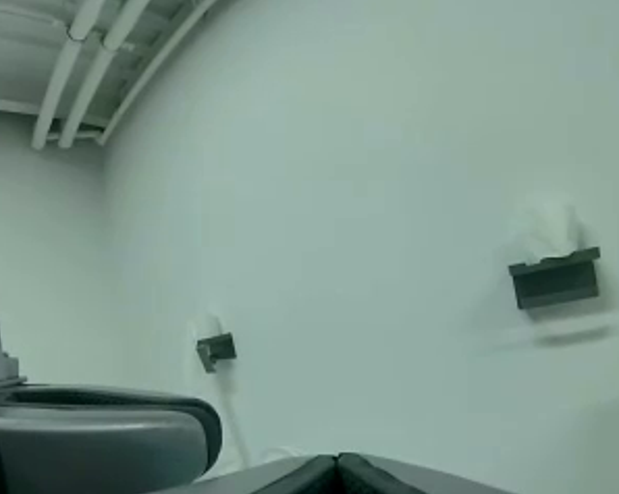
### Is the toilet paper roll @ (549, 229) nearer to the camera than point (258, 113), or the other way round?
toilet paper roll @ (549, 229)

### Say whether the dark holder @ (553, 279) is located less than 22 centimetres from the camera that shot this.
no

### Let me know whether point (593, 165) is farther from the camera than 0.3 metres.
yes

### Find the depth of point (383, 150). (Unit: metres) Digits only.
0.810

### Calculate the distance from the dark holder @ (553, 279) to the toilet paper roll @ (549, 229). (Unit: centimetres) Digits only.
12.1

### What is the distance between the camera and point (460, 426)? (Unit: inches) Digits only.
25.0

